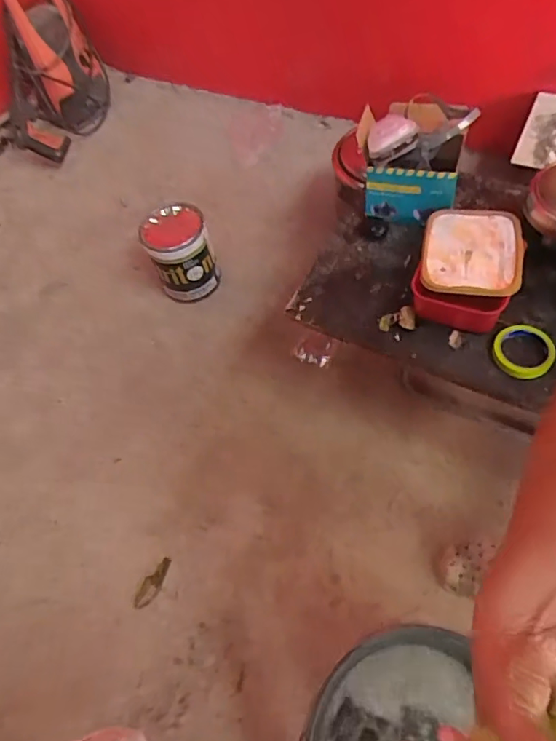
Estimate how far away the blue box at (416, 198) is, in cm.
100.7
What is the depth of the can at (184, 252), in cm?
130.9
